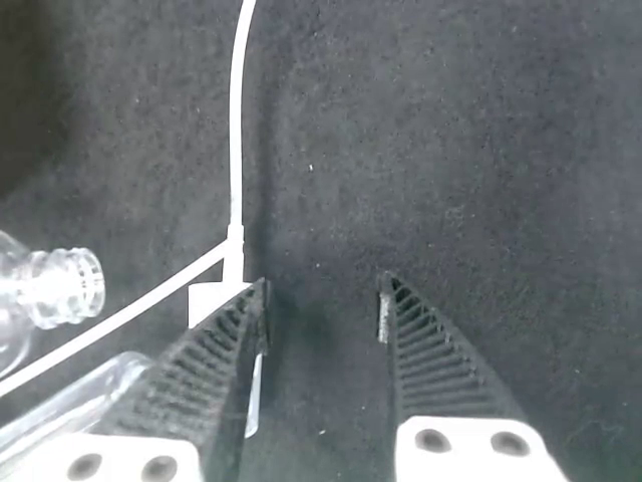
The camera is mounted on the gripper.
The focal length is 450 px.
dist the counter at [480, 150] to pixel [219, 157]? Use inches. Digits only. 3.3
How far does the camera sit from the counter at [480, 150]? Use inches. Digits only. 5.8
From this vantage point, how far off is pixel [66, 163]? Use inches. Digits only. 5.4
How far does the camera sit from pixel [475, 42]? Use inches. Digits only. 5.9
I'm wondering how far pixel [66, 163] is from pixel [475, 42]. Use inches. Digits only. 5.3
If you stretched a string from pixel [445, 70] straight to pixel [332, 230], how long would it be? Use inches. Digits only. 2.5
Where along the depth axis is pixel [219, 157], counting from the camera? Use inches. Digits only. 5.5
